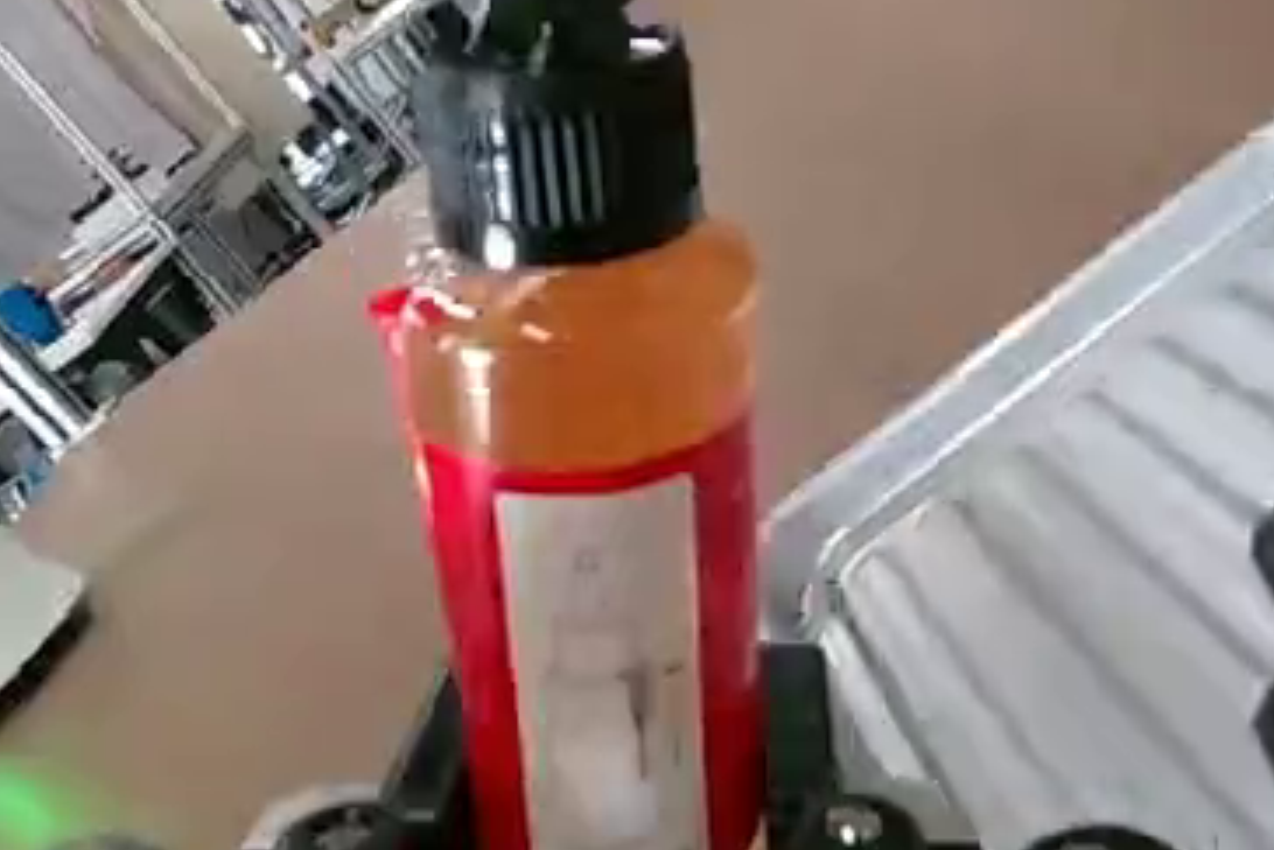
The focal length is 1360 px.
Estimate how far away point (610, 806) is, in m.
0.119
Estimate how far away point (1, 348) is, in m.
1.288
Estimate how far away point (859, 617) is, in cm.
29.9
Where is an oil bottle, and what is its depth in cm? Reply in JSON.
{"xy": [568, 334], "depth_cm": 10.4}
